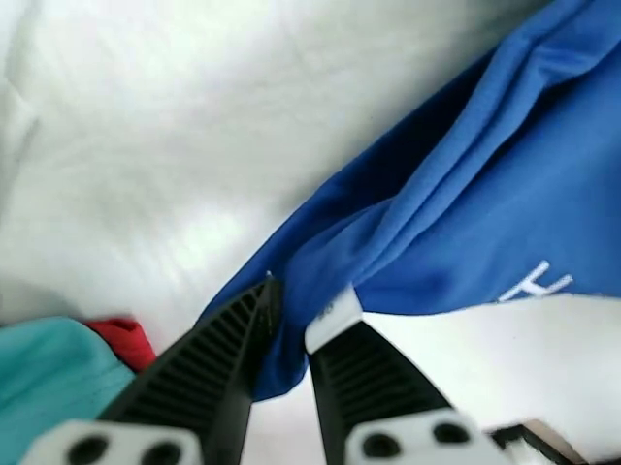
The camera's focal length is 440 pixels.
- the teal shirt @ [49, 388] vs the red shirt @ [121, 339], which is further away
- The red shirt
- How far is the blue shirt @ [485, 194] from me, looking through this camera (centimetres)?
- About 15.1 cm
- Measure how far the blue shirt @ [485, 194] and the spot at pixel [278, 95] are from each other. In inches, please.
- About 3.1 in
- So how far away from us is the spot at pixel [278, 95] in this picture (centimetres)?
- About 15.4 cm
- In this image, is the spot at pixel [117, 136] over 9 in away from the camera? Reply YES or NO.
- NO
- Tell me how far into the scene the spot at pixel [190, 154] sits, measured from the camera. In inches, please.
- About 6.4 in
